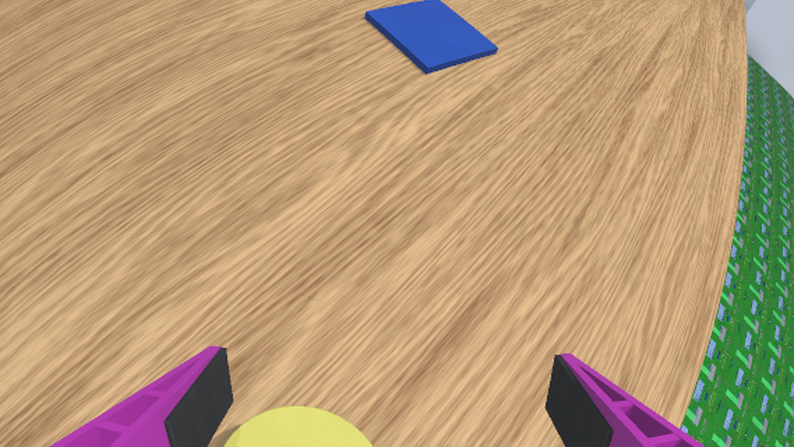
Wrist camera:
Prompt: From the fingertips, how would one move along the gripper's axes to arrive at the tile at (430, 34)? No need to be exact.
Response: 3 centimetres to the right, 15 centimetres up, 26 centimetres forward

Prompt: Up or down, and how much, to bring the fingers in line with pixel (579, 104) in the wrist camera picture? No need to be exact.
Response: 10 centimetres up

Prompt: quick check: pixel (325, 282) left or right of the tool tip
Response: left

Prompt: to reach pixel (618, 363) do the jaws go right? (yes/no)
Response: yes

Prompt: Teleop check — nudging the hand 4 centimetres forward, would it still be short of pixel (618, 363)? (yes/no)
Response: yes

Prompt: am i left of pixel (579, 104)
(yes/no)
Response: yes

Prompt: how far do I still have to push forward to be even with pixel (325, 282)
No need to be exact.
Response: 10 centimetres

